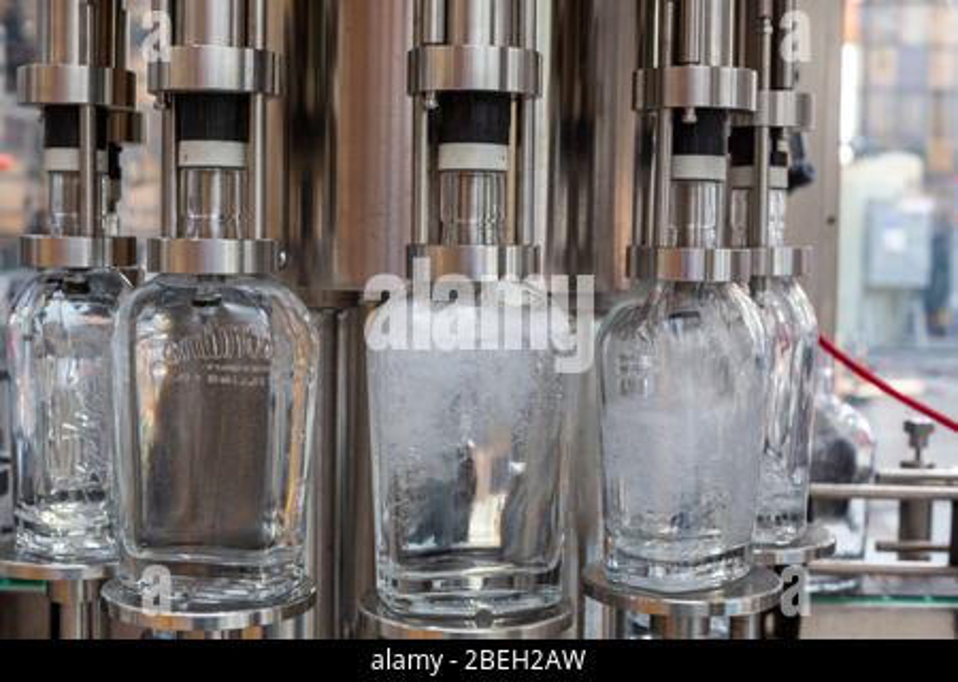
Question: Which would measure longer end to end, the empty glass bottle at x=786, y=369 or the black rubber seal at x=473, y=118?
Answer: The empty glass bottle.

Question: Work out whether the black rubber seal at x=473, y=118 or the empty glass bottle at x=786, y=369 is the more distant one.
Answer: The empty glass bottle.

